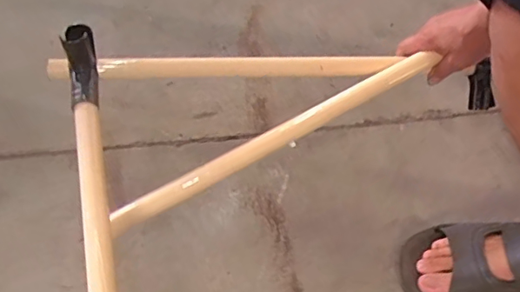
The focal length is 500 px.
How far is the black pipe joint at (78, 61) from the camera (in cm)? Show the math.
Edge pixels: (74, 24), (86, 102)
Physical span ≈ 9.7 cm
Apparent span = sqrt((86 - 74)^2 + (102 - 24)^2) = 79 px
Distance from the camera = focal length * physical span / apparent span = 500 * 9.7 / 79 = 61.4 cm
